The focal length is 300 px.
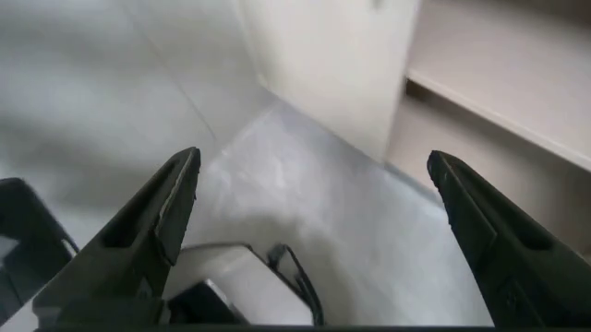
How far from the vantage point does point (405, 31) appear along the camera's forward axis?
335 millimetres

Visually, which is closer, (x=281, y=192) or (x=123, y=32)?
(x=123, y=32)

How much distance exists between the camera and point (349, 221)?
2.613ft

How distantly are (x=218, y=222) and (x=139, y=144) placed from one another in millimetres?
320

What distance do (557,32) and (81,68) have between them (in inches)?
30.29

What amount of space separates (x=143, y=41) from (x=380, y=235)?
0.67 metres

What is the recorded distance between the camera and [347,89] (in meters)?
0.49

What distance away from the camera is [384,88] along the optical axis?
0.42 metres

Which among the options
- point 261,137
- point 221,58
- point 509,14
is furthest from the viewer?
point 261,137

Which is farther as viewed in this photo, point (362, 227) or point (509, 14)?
point (362, 227)

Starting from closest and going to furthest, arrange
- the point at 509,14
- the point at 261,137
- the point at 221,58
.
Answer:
the point at 509,14 < the point at 221,58 < the point at 261,137

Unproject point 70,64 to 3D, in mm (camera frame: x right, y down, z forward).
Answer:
(-372, -170, 498)

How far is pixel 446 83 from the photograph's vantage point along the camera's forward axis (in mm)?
459

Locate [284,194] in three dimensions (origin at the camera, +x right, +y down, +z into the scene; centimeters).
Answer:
(-2.8, 8.1, 87.4)

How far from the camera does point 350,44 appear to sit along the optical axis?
41.1 centimetres

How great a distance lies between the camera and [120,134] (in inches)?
25.54

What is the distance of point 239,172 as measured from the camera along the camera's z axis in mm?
934

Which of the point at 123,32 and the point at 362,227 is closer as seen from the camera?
the point at 123,32

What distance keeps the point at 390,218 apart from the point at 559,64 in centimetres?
45.2

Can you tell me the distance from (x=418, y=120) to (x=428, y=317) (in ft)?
1.48

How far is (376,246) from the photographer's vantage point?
74.7 cm

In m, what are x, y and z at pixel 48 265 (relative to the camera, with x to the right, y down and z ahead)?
(-0.359, 0.145, 0.438)

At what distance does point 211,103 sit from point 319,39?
39.7 cm
